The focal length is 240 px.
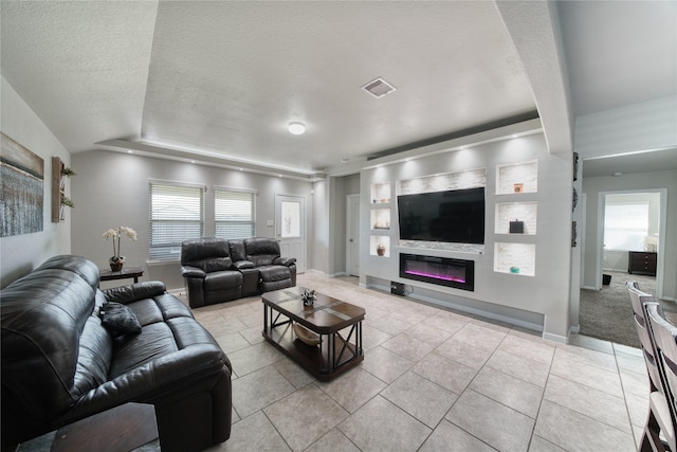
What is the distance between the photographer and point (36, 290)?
136 cm

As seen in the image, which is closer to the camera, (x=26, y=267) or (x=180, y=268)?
(x=26, y=267)

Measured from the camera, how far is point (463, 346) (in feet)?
9.25

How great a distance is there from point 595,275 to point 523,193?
13.0 ft

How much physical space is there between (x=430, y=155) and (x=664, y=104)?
2.48 m

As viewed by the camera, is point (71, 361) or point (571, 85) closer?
point (71, 361)

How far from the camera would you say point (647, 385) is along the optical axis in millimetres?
2182

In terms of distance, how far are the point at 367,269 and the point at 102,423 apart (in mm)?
4592

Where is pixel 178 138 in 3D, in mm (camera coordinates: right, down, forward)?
(-2693, -1475, 4090)

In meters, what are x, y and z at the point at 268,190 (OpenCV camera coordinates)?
(-1.77, -0.91, 6.13)

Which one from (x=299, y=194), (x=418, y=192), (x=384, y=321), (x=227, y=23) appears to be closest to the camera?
(x=227, y=23)

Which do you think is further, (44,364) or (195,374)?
(195,374)

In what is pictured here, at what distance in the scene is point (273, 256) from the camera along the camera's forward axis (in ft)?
18.2

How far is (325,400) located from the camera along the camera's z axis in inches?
76.8

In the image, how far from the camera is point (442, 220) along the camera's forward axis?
4125 millimetres

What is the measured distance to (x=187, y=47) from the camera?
6.28ft

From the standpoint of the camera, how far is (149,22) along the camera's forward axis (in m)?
1.48

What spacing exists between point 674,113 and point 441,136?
239 centimetres

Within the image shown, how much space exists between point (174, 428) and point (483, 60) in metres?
3.41

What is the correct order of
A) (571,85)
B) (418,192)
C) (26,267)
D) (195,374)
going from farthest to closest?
(418,192), (571,85), (26,267), (195,374)

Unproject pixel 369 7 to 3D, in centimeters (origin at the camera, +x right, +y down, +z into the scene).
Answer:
(20, -139, 155)

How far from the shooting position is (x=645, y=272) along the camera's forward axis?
664 cm

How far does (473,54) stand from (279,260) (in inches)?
183
